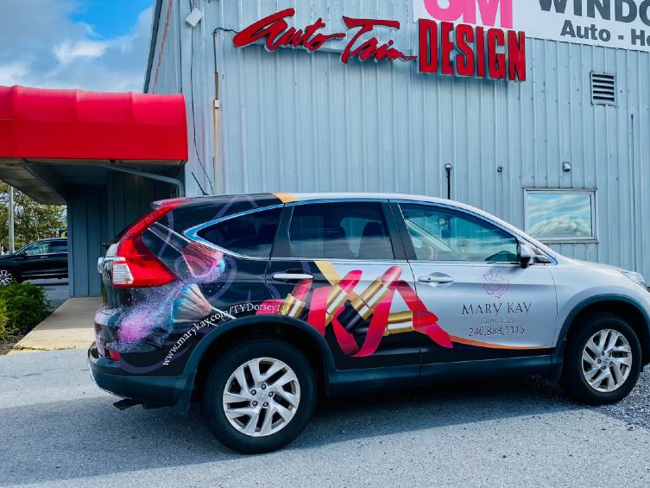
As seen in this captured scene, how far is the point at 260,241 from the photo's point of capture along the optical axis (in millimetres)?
4057

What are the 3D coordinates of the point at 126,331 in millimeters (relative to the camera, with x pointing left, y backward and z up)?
(1268, -3735, -557)

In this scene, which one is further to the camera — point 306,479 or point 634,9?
point 634,9

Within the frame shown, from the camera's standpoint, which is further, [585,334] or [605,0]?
[605,0]

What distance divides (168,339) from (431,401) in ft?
8.04

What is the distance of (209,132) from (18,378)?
497 centimetres

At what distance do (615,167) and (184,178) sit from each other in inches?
352

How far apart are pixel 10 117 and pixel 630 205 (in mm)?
11927

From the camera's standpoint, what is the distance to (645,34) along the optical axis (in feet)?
41.6

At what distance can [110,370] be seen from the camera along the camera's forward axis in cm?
380

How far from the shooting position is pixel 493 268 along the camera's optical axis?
14.8 feet

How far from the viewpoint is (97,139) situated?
9.06m

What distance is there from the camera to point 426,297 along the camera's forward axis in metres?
4.24

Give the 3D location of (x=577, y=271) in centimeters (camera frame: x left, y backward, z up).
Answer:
(-206, -474, -23)

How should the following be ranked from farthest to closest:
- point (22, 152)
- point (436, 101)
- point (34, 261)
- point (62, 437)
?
point (34, 261) → point (436, 101) → point (22, 152) → point (62, 437)

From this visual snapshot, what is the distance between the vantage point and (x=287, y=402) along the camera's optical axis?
3.96m

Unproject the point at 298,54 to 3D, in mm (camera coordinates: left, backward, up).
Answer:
(469, -10241, 3324)

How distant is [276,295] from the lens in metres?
3.90

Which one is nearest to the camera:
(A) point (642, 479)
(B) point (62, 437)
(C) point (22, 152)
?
(A) point (642, 479)

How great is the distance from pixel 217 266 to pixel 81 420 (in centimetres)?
209

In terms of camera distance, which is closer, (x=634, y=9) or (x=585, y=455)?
(x=585, y=455)

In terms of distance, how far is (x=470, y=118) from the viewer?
37.1ft

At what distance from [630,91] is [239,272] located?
11793 millimetres
